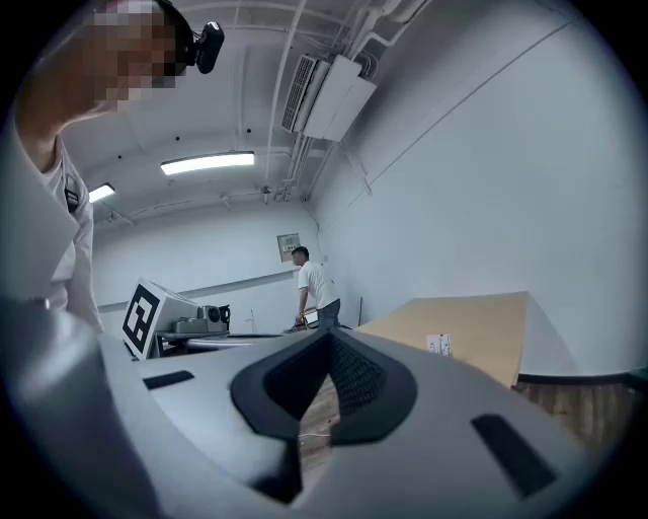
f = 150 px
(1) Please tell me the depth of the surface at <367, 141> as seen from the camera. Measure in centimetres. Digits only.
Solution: 153
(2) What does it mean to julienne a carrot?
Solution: Cut it into thin matchsticks.
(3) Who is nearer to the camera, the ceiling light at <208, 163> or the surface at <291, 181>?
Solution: ceiling light at <208, 163>
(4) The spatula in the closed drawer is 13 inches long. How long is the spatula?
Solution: The spatula is 13 inches long.
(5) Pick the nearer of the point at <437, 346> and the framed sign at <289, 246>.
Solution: point at <437, 346>
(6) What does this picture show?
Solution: A wide-angle view of a white-walled room with exposed ceiling pipes, one person close to the camera at the left, another standing further back, and a grey and black device in the foreground.
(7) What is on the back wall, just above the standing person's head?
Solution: It is a small framed picture or sign.
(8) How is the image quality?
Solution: It has strong fisheye distortion with dark corners, and faces are pixelated or blurred.
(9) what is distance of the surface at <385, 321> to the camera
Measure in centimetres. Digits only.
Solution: 104
